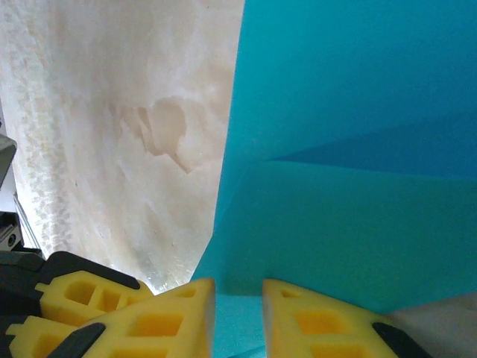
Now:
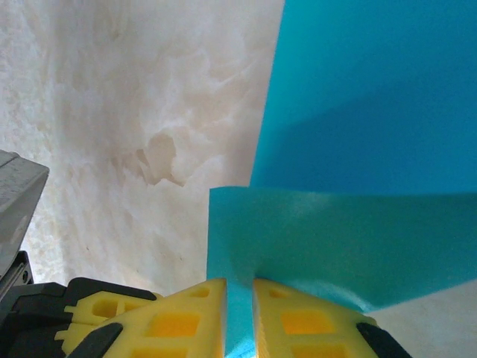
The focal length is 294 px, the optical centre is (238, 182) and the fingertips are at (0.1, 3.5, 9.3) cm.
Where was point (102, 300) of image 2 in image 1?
[80, 282]
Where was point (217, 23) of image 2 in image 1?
out of view
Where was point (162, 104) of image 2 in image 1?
[178, 64]
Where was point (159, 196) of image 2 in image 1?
[158, 170]
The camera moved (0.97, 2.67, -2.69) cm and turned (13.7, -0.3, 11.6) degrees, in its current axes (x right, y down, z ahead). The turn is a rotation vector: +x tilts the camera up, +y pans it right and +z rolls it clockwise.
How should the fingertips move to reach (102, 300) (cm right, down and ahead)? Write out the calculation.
In image 1: (80, 282)
Lens distortion: small
Corrected for the turn = (80, 282) rotated by (-13.7, 0.3, -11.6) degrees = (95, 404)
Shift in y = 404 - 300 = 104 px
Pixels from centre = 404 - 182 = 222 px
Depth = (focal length * move down - pixels from centre * move ahead) / shift = (294 * 2.67 - 222 * (-2.69)) / 104 = (784.98 - (-597.18)) / 104 = 1382.16 / 104 = 13.3 cm
Right of the camera = (x - centre x) * depth / focal length = (102 - 238) * 13.3 / 294 = -6.2 cm
Down from the camera = (y - centre y) * depth / focal length = (300 - 182) * 13.3 / 294 = 5.3 cm
Offset = (right, down, depth) - fingertips = (-6.2, 5.3, 13.3) - (0.1, 3.5, 9.3) = (-6.3, 1.8, 4.0) cm
Is that point where the fingertips would close? no
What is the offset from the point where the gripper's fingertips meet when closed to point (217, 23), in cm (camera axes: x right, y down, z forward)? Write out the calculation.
In image 1: out of view, so can't triangulate
Depth ~ 11.1 cm
Right of the camera = (x - centre x) * depth / focal length = (217 - 238) * 11.1 / 294 = -0.8 cm
Down from the camera = (y - centre y) * depth / focal length = (23 - 182) * 11.1 / 294 = -6.0 cm
Offset = (right, down, depth) - fingertips = (-0.8, -6.0, 11.1) - (0.1, 3.5, 9.3) = (-0.9, -9.5, 1.8) cm
Is that point where the fingertips would close? no
